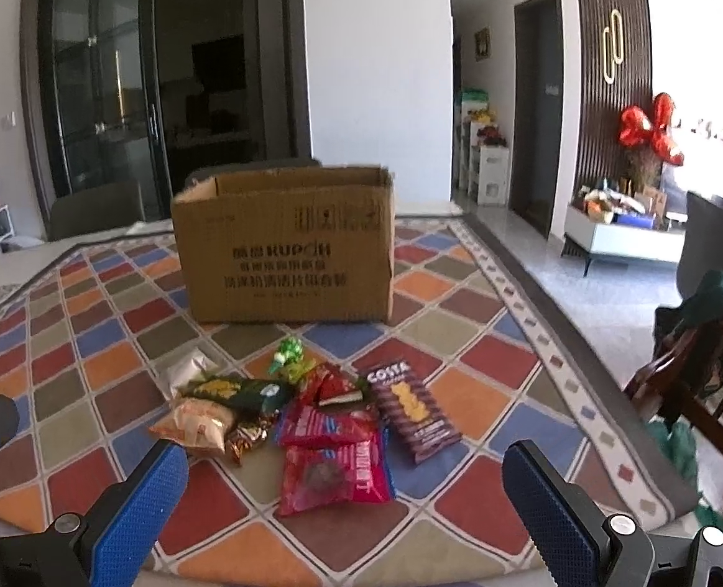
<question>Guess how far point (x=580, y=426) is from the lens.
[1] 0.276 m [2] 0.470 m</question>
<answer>[1]</answer>
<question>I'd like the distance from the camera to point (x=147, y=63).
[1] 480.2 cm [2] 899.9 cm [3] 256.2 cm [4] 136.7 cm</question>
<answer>[4]</answer>
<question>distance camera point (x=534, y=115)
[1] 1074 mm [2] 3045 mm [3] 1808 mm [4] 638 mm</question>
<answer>[2]</answer>
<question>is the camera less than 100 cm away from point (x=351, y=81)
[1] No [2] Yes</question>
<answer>[1]</answer>
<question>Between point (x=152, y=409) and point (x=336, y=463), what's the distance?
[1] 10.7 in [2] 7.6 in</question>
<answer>[2]</answer>
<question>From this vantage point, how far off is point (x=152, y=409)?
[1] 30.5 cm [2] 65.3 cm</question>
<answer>[1]</answer>
